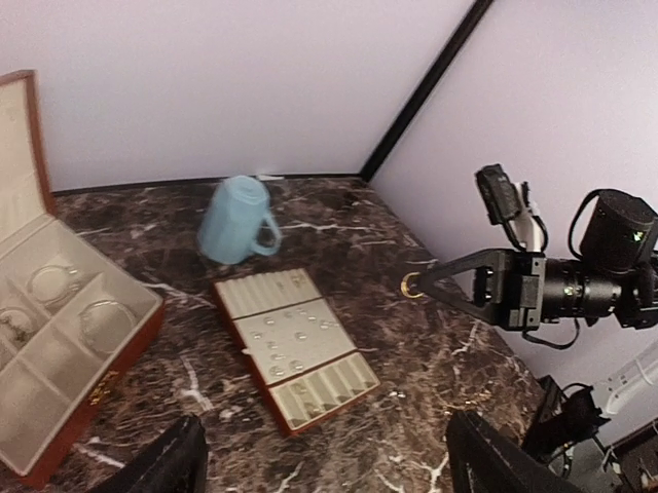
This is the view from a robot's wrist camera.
Suppose a check flags an error unless the blue mug sits right of the gripper from the camera's view. Would the check pass? Answer: no
If the next step is backing off from the blue mug, which way, right or left in the camera image, should the gripper head? Answer: right
